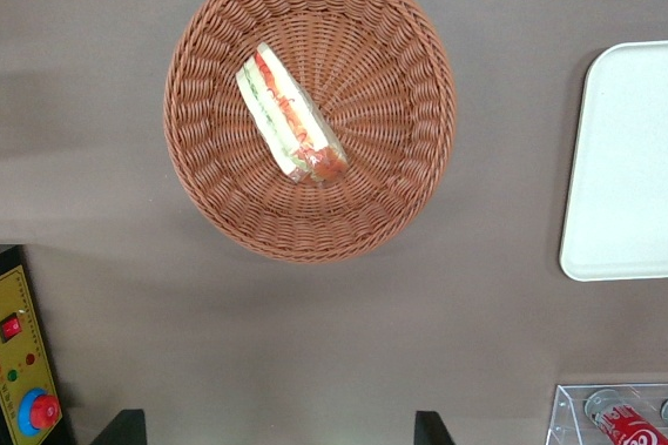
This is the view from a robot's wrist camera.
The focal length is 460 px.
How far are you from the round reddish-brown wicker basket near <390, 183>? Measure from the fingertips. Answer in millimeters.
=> roughly 389 mm
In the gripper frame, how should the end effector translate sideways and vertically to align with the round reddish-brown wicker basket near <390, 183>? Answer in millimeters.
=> 95 mm to the right / 91 mm up
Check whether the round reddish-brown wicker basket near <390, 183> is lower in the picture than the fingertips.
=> no
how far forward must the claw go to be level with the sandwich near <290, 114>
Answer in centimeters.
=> roughly 27.1 cm
